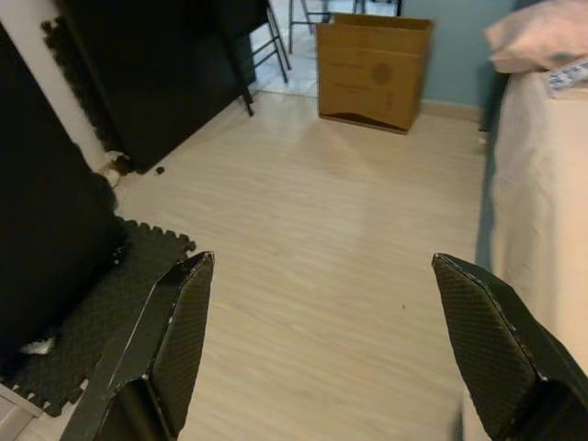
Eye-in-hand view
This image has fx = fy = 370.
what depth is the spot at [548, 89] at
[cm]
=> Approximately 93.4 cm
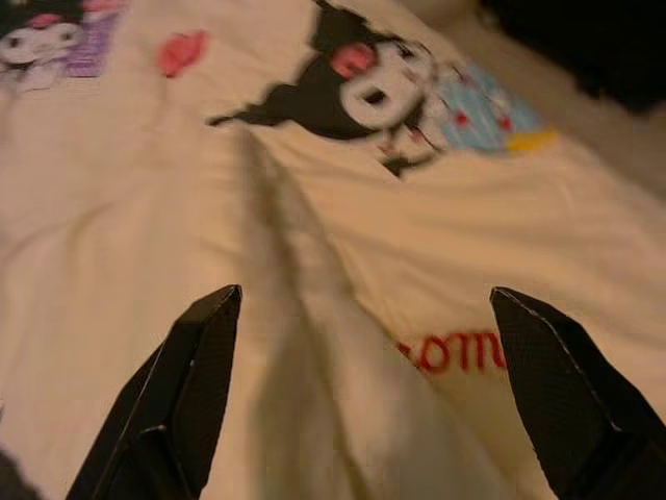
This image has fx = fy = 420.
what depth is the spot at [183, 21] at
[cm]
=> Approximately 53.9 cm
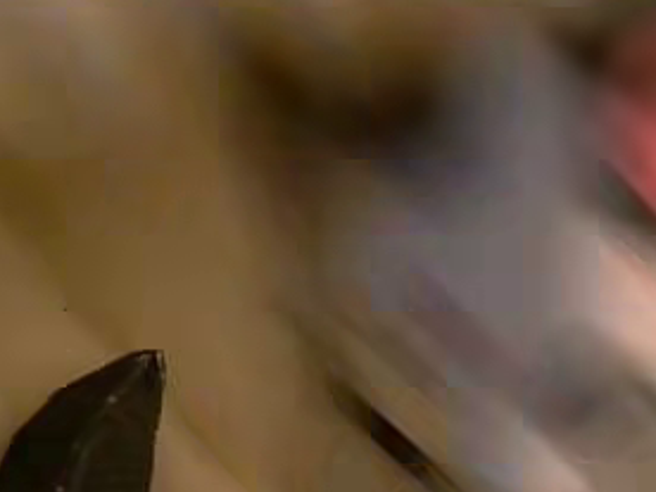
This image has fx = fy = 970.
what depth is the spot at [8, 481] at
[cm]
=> Approximately 8.2 cm
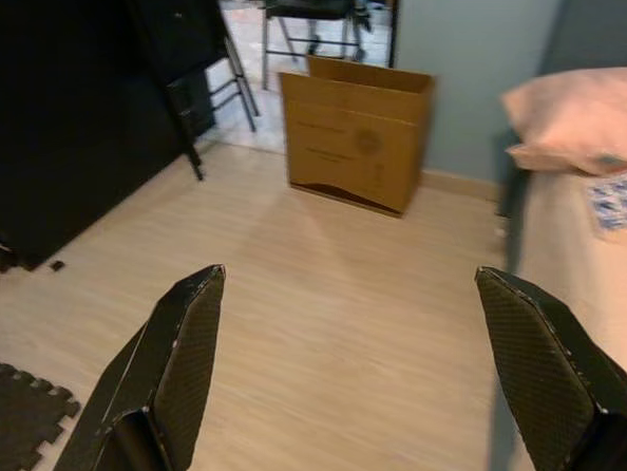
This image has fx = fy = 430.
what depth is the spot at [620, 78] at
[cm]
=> Approximately 87.5 cm
